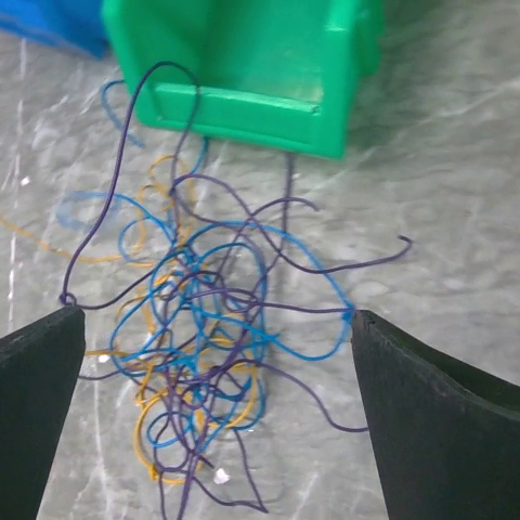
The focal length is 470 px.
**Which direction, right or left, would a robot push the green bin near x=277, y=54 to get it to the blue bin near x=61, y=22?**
Left.

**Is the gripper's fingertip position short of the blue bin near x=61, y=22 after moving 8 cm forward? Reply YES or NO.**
YES.

